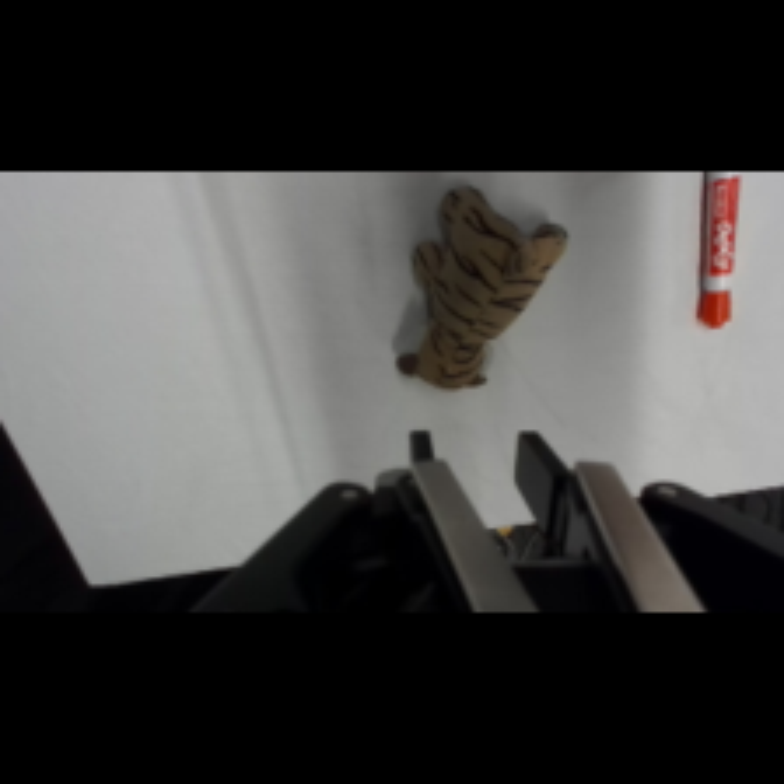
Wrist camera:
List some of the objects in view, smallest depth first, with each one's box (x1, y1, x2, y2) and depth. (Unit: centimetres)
red marker: [700, 172, 742, 329]; 30.3 cm
brown striped plush toy: [399, 189, 567, 388]; 30.5 cm

